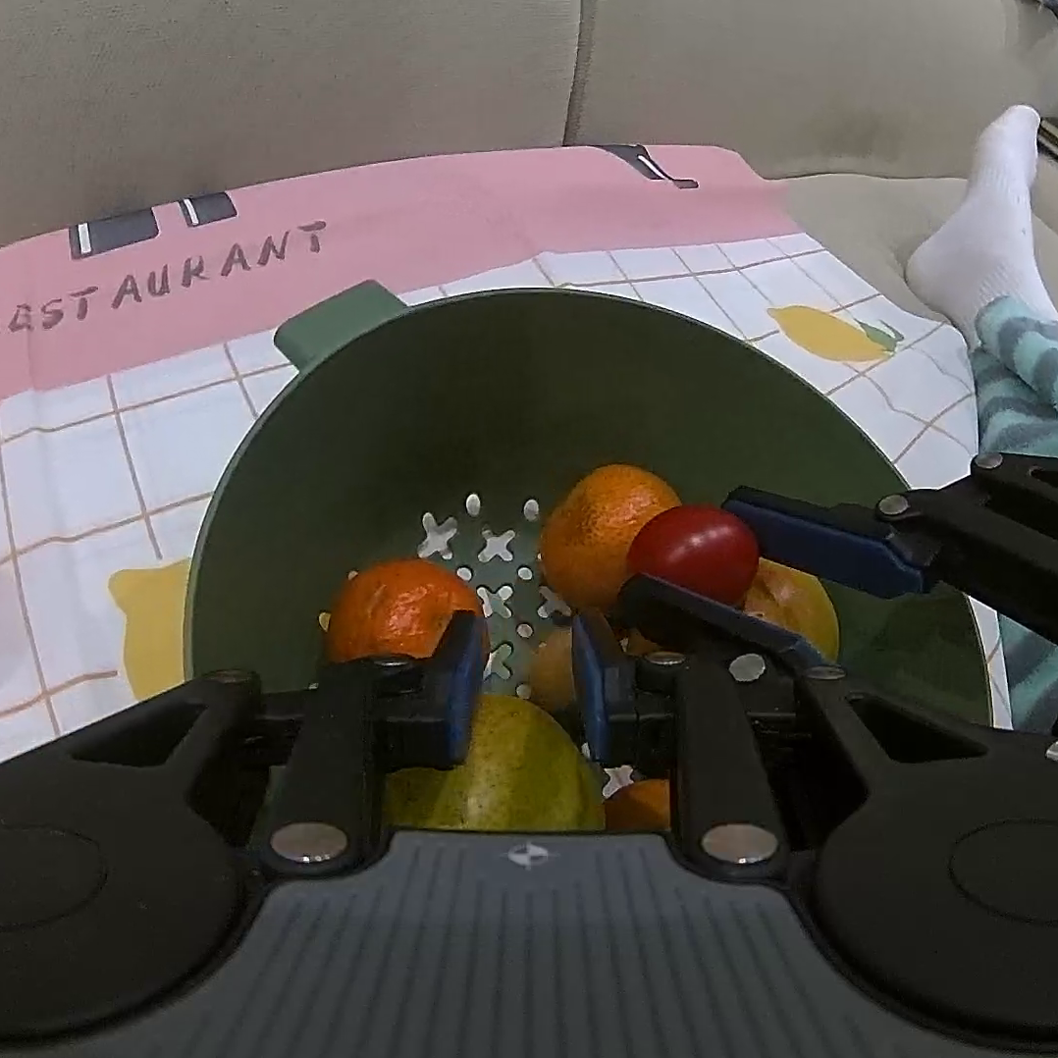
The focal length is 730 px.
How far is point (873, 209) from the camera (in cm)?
55.1
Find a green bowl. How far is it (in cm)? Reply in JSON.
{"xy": [460, 413], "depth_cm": 21.1}
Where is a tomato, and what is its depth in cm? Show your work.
Location: (695, 546)
Edges: (641, 528), (757, 567)
Apparent size = √((757 - 641)² + (567 - 528)²) = 122 px
True size ≈ 3.0 cm
Distance from the camera = focal length · true size / apparent size = 730 · 3.0 / 122 = 18.0 cm
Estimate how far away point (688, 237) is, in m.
0.40
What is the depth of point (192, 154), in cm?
32.6
